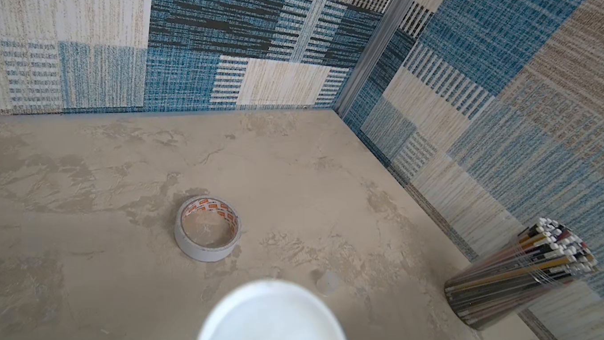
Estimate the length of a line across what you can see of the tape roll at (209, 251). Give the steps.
Real size ≈ 9.5 cm
Edge pixels: (203, 261), (212, 197)
Size in the image = sqrt((212 - 203)^2 + (261 - 197)^2) = 65 px
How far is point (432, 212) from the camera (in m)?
0.719
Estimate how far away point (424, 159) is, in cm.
73.2
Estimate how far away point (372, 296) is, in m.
0.464
